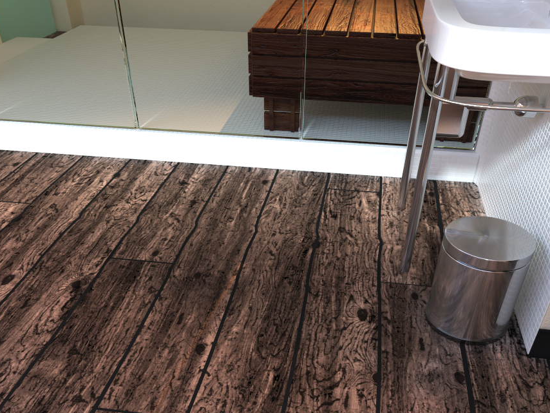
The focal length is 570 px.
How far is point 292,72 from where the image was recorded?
2.19 m

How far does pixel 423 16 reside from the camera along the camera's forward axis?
1627 millimetres

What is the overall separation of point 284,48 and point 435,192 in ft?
2.60

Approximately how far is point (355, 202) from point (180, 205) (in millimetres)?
650

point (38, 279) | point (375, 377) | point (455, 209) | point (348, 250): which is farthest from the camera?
point (455, 209)

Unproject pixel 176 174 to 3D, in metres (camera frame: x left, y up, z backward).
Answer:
(0.40, 0.13, -2.34)

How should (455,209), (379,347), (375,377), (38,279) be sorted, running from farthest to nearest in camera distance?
1. (455,209)
2. (38,279)
3. (379,347)
4. (375,377)

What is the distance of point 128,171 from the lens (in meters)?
2.37

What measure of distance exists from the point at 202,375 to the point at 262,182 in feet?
3.45

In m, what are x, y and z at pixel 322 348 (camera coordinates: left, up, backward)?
(-0.12, -0.37, -1.46)

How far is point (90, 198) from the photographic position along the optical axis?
2.16 metres

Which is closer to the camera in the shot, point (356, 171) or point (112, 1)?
point (112, 1)

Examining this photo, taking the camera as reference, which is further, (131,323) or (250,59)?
(250,59)

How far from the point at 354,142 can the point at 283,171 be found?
314mm

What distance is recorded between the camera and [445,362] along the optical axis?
1417 millimetres

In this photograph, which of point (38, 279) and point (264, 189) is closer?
point (38, 279)

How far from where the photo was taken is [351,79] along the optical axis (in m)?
2.17

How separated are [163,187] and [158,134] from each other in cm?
28

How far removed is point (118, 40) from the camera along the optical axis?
223cm

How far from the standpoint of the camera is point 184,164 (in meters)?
2.43

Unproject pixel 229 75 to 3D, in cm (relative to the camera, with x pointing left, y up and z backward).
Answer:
(17, 50, -224)

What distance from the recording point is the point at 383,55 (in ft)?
6.91

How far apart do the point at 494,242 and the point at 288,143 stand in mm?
1123
